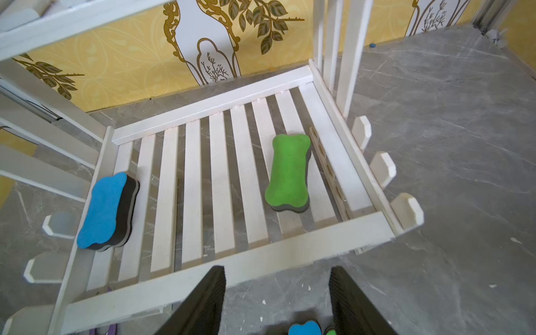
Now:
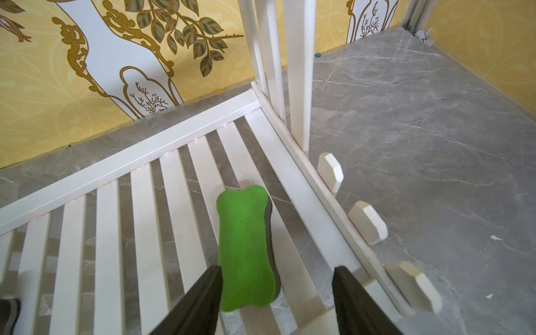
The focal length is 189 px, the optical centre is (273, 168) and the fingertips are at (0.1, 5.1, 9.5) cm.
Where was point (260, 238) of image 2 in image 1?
[300, 168]
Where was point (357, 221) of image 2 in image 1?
[375, 167]
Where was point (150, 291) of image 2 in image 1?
[219, 191]
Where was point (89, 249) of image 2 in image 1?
[179, 162]
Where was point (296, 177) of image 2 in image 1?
[333, 138]
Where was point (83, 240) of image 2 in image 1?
[177, 153]
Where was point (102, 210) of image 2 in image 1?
[189, 138]
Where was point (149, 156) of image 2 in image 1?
[223, 106]
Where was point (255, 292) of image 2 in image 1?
[293, 198]
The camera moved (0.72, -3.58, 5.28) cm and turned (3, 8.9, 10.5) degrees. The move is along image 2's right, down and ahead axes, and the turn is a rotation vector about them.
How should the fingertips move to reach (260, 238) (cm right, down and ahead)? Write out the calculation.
Same point in image 1: (300, 168)
Lens distortion: small
With the camera's turn undone = (300, 168) rotated by (-3, -8.9, -10.5) degrees = (271, 176)
Parallax in y = 176 - 238 = -62 px
Pixels from centre = 176 - 168 = 8 px
Depth = (focal length * move down - pixels from centre * move ahead) / parallax = (189 * (-3.58) - 8 * 5.28) / (-62) = (-676.62 - 42.24) / (-62) = -718.86 / (-62) = 11.6 cm
Right of the camera ≈ -0.8 cm
Down from the camera ≈ 4.0 cm
Offset = (right, down, depth) - fingertips = (-0.8, 4.0, 11.6) - (0.1, 5.1, 9.5) = (-0.9, -1.1, 2.1) cm
Would the fingertips close on that exact spot? no
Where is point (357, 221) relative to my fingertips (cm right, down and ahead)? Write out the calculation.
Same point in image 1: (375, 167)
Lens distortion: small
With the camera's turn undone = (375, 167) rotated by (-3, -8.9, -10.5) degrees = (339, 162)
Parallax in y = 162 - 221 = -59 px
Pixels from centre = 162 - 168 = -6 px
Depth = (focal length * move down - pixels from centre * move ahead) / parallax = (189 * (-3.58) - (-6) * 5.28) / (-59) = (-676.62 - (-31.68)) / (-59) = -644.94 / (-59) = 10.9 cm
Right of the camera ≈ 4.9 cm
Down from the camera ≈ 2.8 cm
Offset = (right, down, depth) - fingertips = (4.9, 2.8, 10.9) - (0.1, 5.1, 9.5) = (4.8, -2.3, 1.4) cm
Would the fingertips close on that exact spot? no
